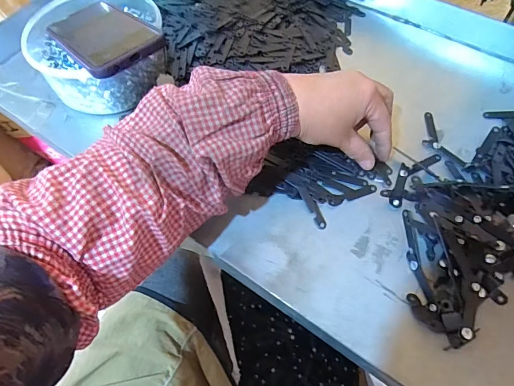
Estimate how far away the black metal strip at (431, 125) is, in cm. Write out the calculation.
Endpoints: (426, 112), (434, 142)
Real span ~ 3.4 cm
Span in pixels = sqrt((434 - 426)**2 + (142 - 112)**2) = 31 px
Focal length ~ 360 px
Depth = focal length * real span / span in pixels = 360 * 3.4 / 31 = 39.5 cm
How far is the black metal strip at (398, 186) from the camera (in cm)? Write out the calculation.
Endpoints: (404, 163), (394, 207)
Real span ~ 4.5 cm
Span in pixels = sqrt((404 - 394)**2 + (207 - 163)**2) = 45 px
Depth = focal length * real span / span in pixels = 360 * 4.5 / 45 = 36.0 cm
